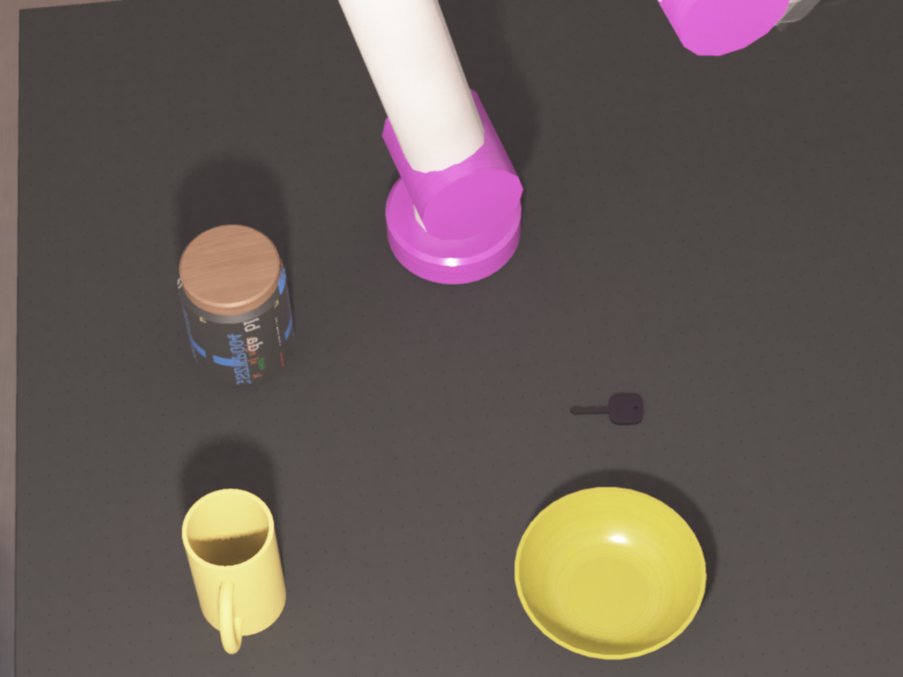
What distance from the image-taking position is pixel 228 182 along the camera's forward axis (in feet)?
6.220

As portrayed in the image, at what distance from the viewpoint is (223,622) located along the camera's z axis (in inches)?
62.08

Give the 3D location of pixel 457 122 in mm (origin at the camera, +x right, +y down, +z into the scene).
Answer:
(4, -167, 1690)

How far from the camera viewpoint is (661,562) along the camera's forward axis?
167.9 cm

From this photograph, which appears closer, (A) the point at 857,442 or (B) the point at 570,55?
(A) the point at 857,442

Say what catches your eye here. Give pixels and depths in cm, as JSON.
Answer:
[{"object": "jar", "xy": [235, 304], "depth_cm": 168.8}, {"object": "key", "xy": [618, 409], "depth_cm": 176.2}]

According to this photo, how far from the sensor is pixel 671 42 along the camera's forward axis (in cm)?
197.2

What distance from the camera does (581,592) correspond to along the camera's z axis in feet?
5.493

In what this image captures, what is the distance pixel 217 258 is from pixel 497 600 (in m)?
0.344

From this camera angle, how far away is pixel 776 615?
166.5 centimetres

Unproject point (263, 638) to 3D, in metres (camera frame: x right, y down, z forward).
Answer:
(-0.143, 0.228, 1.663)

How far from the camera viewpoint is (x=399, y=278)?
1.839m

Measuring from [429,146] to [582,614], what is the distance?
380 mm

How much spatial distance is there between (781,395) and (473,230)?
0.283 meters

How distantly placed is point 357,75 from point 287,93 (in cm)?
6.6

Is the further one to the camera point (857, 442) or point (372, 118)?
point (372, 118)

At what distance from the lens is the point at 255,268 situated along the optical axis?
5.594 feet

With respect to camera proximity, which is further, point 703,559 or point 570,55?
point 570,55
